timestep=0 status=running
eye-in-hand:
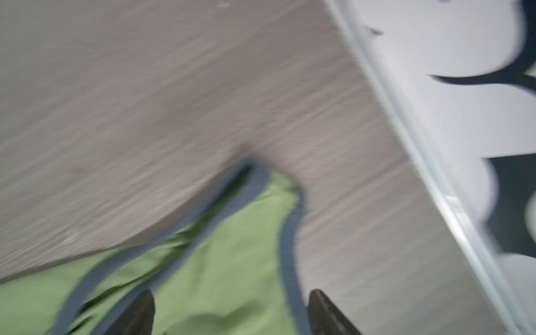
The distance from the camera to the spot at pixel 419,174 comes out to 24.9 cm.
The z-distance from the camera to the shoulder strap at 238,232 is 21.5 cm.
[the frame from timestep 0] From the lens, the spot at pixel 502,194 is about 25.7 cm away.
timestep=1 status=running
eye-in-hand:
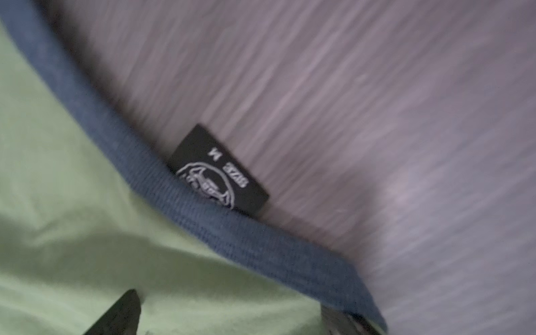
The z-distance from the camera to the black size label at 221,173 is 8.7 cm.
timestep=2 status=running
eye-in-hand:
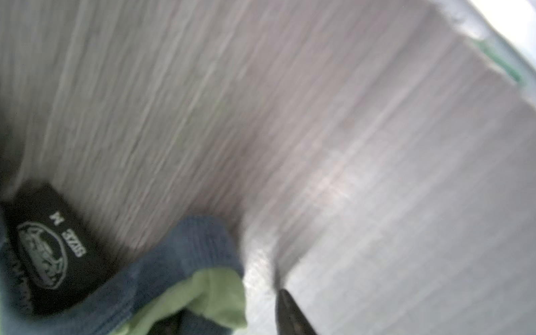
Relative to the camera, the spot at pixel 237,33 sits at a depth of 6.4 cm.
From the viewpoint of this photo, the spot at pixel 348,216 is 8.9 cm away.
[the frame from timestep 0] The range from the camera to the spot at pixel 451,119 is 25.7 cm.
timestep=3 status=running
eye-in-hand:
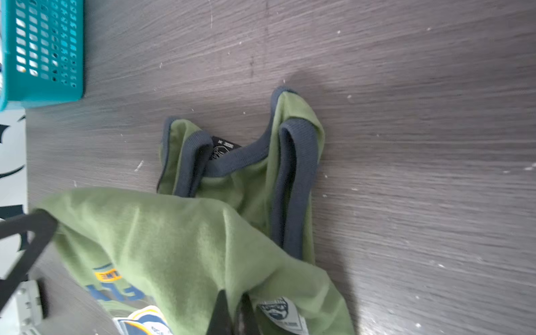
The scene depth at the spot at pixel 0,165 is 46.6 cm.
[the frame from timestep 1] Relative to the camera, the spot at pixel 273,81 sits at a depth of 7.6 cm.
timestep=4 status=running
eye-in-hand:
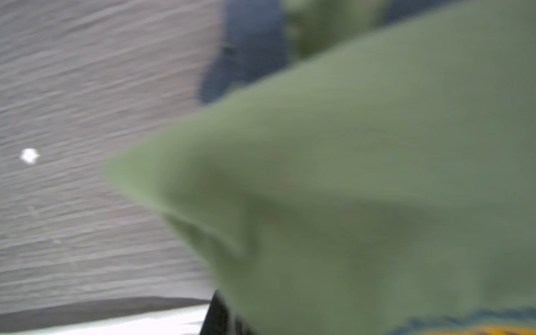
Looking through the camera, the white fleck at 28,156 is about 9.2 cm away.
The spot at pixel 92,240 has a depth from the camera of 9.4 cm.
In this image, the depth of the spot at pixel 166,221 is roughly 9.2 cm.
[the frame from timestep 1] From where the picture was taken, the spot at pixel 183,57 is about 7.7 cm away.
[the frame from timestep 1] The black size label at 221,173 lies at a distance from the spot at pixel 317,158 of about 3.6 cm.
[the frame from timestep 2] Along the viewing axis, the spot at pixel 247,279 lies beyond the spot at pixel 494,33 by 2.7 cm.
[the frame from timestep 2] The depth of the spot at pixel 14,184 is 7.5 cm.
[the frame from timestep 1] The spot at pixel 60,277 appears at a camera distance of 9.6 cm.
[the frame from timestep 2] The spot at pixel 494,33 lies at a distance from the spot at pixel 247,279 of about 10.9 cm.
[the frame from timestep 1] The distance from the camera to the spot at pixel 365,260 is 9.3 cm.
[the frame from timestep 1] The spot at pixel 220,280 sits 9.3 cm from the camera.
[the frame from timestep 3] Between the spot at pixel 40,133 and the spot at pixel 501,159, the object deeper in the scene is the spot at pixel 40,133.
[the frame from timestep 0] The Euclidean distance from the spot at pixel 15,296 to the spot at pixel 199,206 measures 19.2 cm.
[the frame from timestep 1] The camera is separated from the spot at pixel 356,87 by 7.4 cm.
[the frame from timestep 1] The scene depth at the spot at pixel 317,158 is 8.3 cm.
